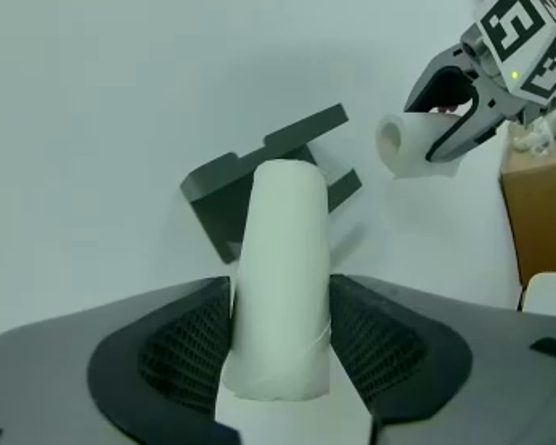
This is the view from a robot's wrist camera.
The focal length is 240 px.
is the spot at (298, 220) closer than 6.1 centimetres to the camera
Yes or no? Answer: no
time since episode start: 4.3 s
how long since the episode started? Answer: It's been 4.3 s since the episode started.
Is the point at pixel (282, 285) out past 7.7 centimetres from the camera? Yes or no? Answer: yes
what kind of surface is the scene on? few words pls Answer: plain white surface
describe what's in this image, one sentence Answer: A wrist camera view of a gripper holding a white roll over a dark grey block-like holder, with a second gripper at the upper right holding another white roll near a brown cardboard box.
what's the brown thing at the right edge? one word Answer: Box
